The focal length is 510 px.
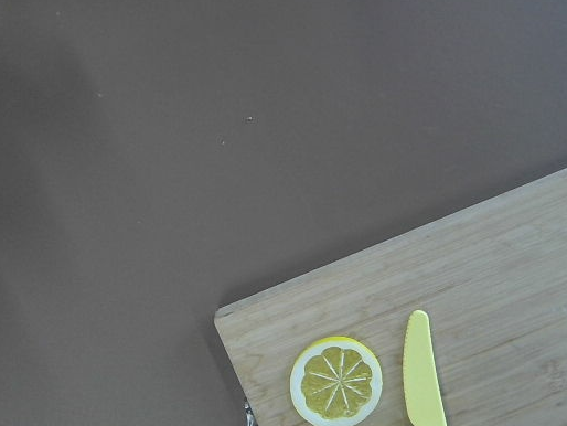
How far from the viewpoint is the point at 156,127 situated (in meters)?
0.316

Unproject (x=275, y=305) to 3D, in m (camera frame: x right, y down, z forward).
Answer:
(-0.005, 0.056, 0.314)

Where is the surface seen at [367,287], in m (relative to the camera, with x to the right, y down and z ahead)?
(0.052, 0.046, 0.314)

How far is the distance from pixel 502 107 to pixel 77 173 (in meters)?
0.268

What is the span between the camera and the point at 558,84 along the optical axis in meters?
0.318

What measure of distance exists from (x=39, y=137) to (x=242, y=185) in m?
0.127

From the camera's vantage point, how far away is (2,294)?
0.326 metres

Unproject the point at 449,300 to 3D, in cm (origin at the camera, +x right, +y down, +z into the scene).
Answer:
(10.3, 5.4, 31.6)

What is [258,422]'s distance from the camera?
1.053 ft

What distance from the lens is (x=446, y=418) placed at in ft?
1.062

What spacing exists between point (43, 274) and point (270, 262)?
14.2 centimetres

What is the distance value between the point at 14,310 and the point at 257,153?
0.182 meters

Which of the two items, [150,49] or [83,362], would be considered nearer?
[150,49]

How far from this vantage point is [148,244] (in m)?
0.324

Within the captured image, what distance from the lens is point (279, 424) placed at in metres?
0.321

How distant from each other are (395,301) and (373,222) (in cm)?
5.1

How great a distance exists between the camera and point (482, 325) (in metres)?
0.318

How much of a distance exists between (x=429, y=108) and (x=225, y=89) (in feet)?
0.418

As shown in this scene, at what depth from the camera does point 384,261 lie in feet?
1.026
